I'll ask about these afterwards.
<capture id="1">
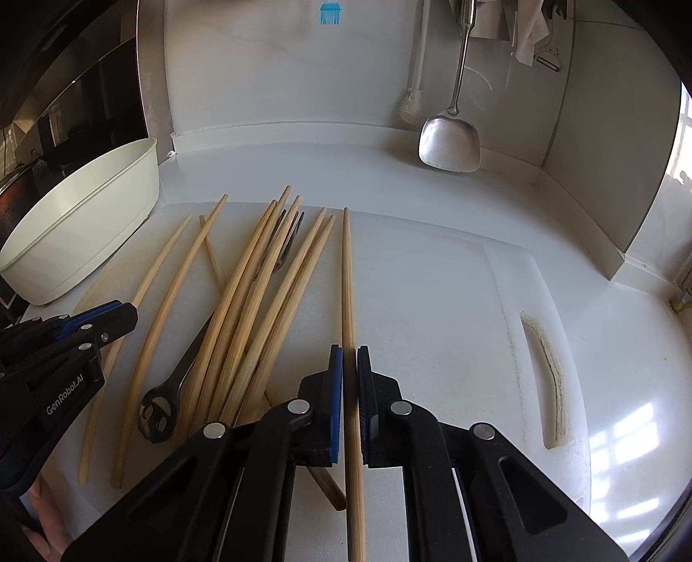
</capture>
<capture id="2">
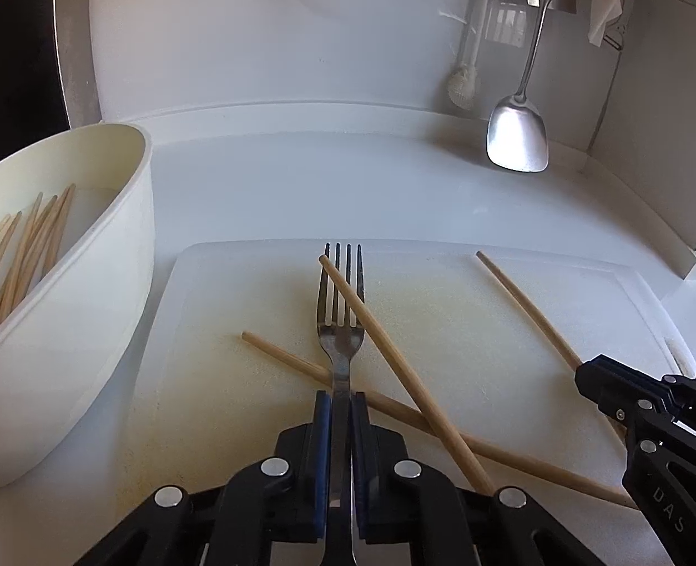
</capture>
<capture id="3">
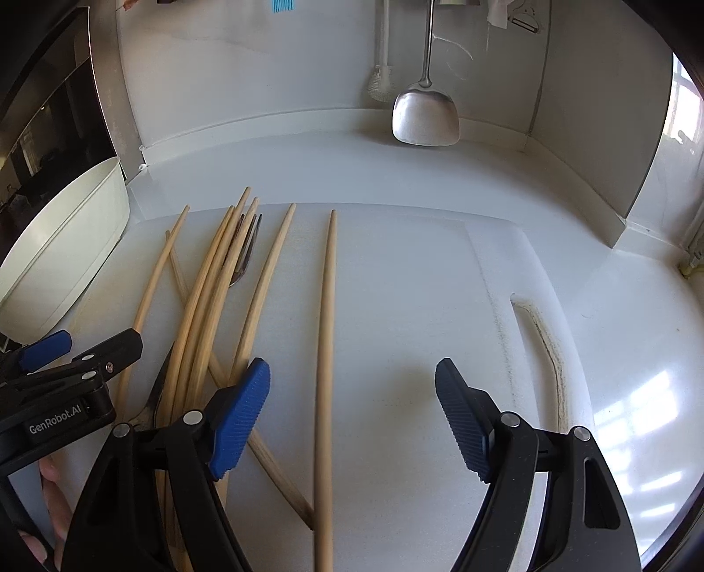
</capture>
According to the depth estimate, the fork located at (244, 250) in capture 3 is 16 cm from the camera.
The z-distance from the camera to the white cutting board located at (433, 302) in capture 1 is 16 cm.
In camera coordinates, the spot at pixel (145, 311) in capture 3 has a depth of 14 cm.
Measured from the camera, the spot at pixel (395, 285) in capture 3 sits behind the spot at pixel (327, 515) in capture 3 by 7 cm.
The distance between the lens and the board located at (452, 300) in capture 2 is 18 cm.
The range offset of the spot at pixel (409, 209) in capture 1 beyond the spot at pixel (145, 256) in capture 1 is 8 cm.
